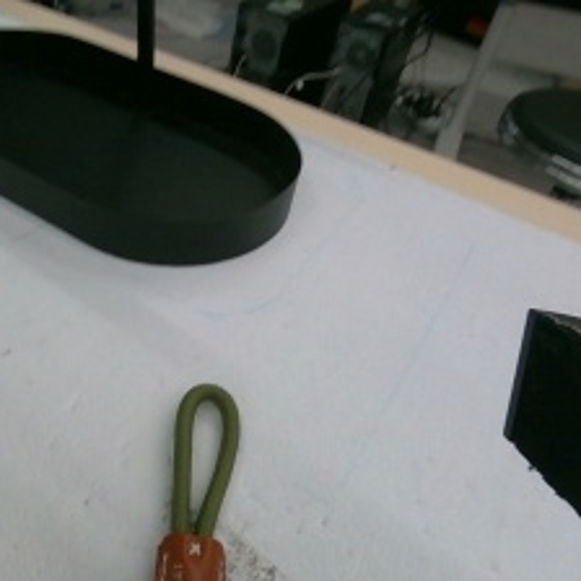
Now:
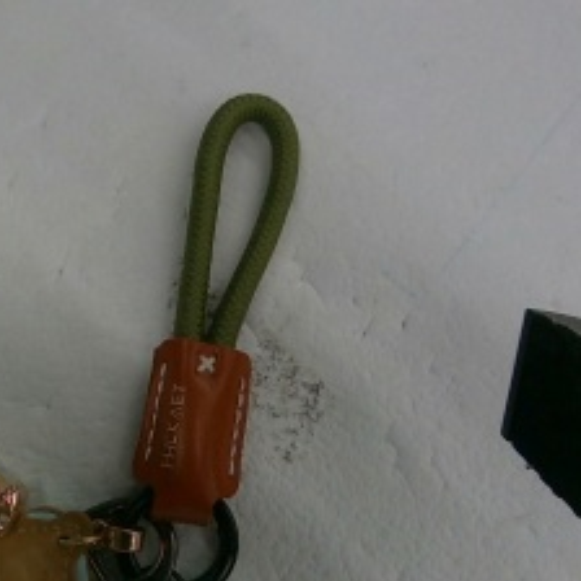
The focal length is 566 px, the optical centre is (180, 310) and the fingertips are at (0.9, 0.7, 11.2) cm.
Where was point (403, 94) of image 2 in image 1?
[298, 381]
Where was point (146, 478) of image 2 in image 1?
out of view
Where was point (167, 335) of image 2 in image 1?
[166, 535]
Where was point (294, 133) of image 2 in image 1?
[234, 405]
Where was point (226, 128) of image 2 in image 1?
[192, 403]
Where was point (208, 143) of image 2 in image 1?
[181, 413]
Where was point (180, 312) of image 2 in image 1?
[172, 520]
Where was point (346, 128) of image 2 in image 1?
[266, 402]
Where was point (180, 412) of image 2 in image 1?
out of view
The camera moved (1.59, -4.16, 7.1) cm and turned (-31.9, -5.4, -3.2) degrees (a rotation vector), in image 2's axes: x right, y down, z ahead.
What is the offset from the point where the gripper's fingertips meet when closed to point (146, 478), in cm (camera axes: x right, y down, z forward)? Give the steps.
Match in image 1: out of view, so can't triangulate
Depth by eye ≈ 12.1 cm
Right of the camera = (x - centre x) * depth / focal length = (146 - 180) * 12.1 / 566 = -0.7 cm
Down from the camera = (y - centre y) * depth / focal length = (478 - 310) * 12.1 / 566 = 3.6 cm
From the fingertips = (right, down, depth) - fingertips = (-0.7, 3.6, 12.1) - (0.9, 0.7, 11.2) = (-1.6, 2.9, 0.9) cm
If I closed now, would that point be between the fingertips? no
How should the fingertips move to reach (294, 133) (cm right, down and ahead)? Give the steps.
Match in image 1: (234, 405)
Lens distortion: small
Corrected for the turn = (234, 405) rotated by (31.9, 5.4, 3.2) degrees = (299, 81)
Shift in y = 81 - 133 = -52 px
Pixels from centre = 81 - 310 = -229 px
Depth = (focal length * move down - pixels from centre * move ahead) / shift = (566 * (-4.16) - (-229) * 7.1) / (-52) = (-2354.56 - (-1625.9)) / (-52) = -728.66 / (-52) = 14.0 cm
Right of the camera = (x - centre x) * depth / focal length = (294 - 180) * 14.0 / 566 = 2.8 cm
Down from the camera = (y - centre y) * depth / focal length = (133 - 310) * 14.0 / 566 = -4.4 cm
From the fingertips = (right, down, depth) - fingertips = (2.8, -4.4, 14.0) - (0.9, 0.7, 11.2) = (1.9, -5.1, 2.8) cm
If I closed now, would that point be between the fingertips? no
